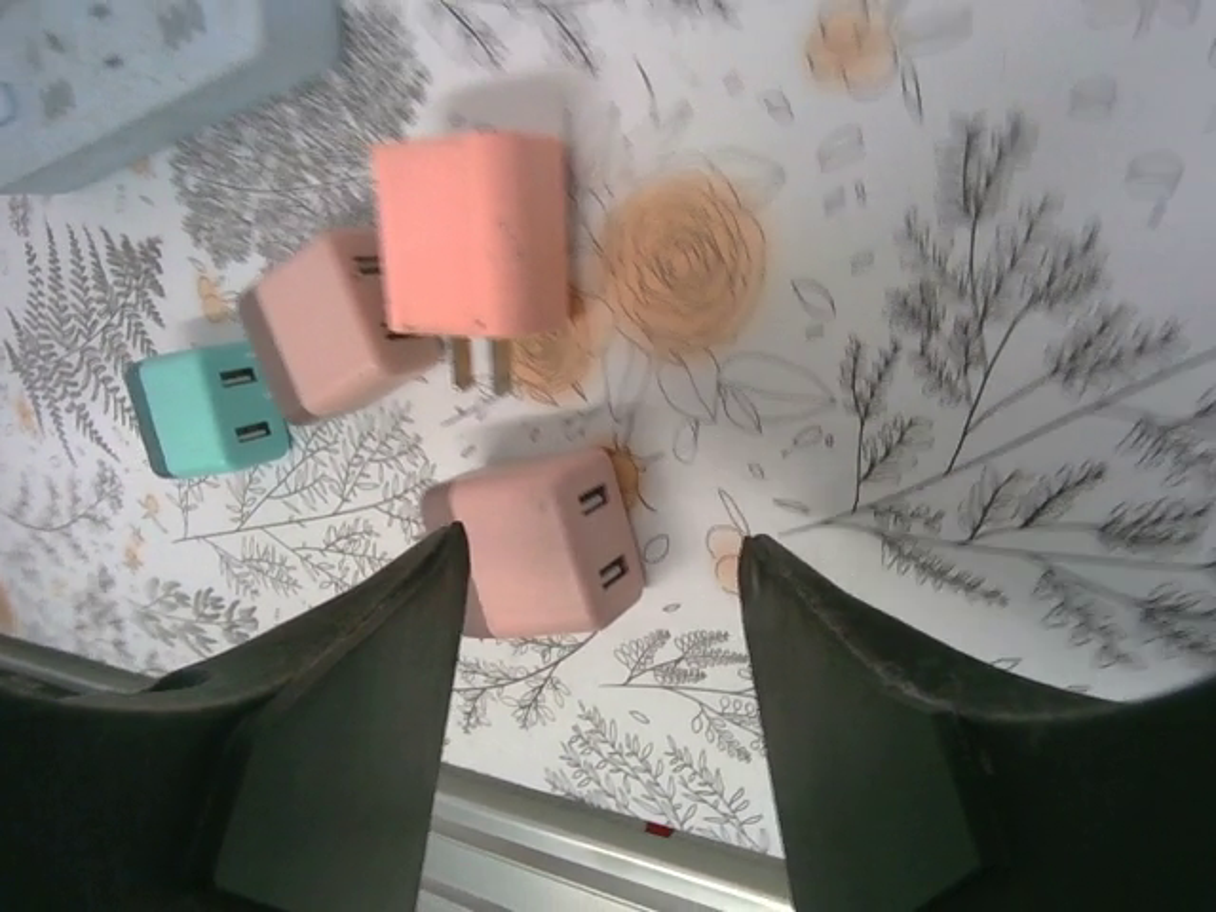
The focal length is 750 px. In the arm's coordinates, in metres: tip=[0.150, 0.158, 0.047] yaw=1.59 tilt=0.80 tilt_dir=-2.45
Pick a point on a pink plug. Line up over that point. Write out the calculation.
Pink plug: pixel (546, 555)
Going straight down, the gripper lands at: (683, 500)
Offset right in the picture ≈ -0.021 m
Offset up in the picture ≈ -0.009 m
Picture right, in the arm's axes = (cos(yaw), sin(yaw)) = (cos(1.59), sin(1.59)) = (-0.019, 1.000)
Picture up, in the arm's axes = (-sin(yaw), cos(yaw)) = (-1.000, -0.019)
Move = offset right · picture right + offset up · picture up = -0.021 · (-0.019, 1.000) + (-0.009) · (-1.000, -0.019) = (0.009, -0.021) m
Goal = tip + move = (0.150, 0.158) + (0.009, -0.021) = (0.159, 0.137) m
Distance to move = √(0.009² + (-0.021)²) = 0.023 m
Lined up already (within 0.02 m)? 0.023 ≥ 0.02, so no
